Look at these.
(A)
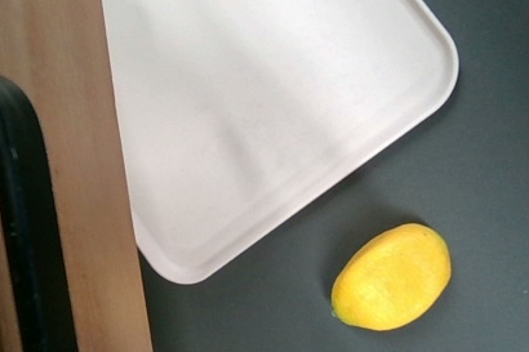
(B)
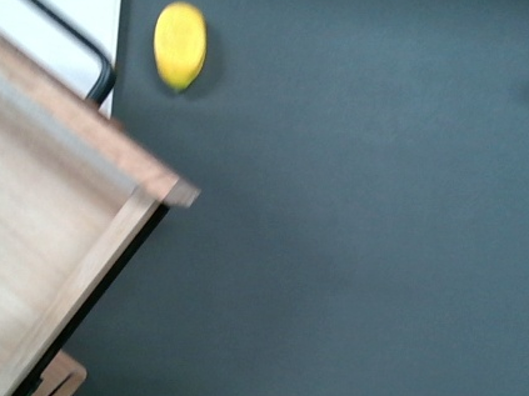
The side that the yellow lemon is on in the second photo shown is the left.
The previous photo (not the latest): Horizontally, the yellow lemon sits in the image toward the right.
